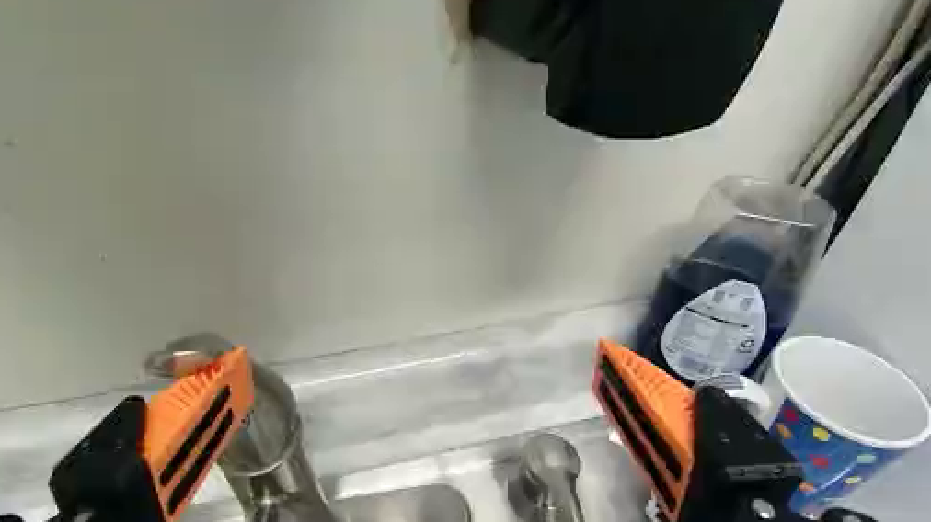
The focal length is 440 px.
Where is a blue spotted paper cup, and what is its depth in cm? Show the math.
Position in the image: (843, 429)
Edges: (827, 337), (867, 478)
Size in the image = √((867 − 827)² + (478 − 337)²) = 147 px
Real size ≈ 9.3 cm
Distance from the camera = focal length × real size ÷ size in the image = 440 × 9.3 ÷ 147 = 27.8 cm
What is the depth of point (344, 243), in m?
0.307
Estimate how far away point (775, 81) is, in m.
0.302
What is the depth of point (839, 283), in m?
0.325
